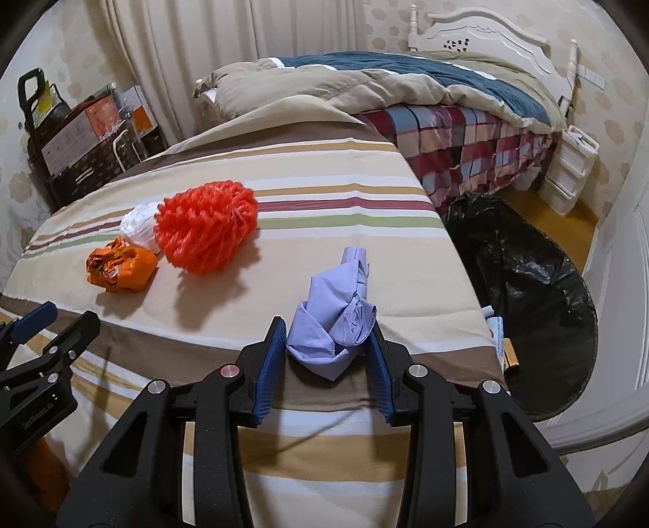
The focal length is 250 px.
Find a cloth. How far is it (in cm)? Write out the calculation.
Position in the image: (329, 325)
Endpoints: (308, 295), (372, 327)
Size in pixels = √((372 − 308)² + (327 − 295)²) = 72 px
Real size ≈ 3.3 cm
Depth = focal length × real size ÷ size in pixels = 250 × 3.3 ÷ 72 = 11.5 cm
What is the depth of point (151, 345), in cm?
12.3
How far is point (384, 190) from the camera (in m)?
0.202
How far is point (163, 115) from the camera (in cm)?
127.6
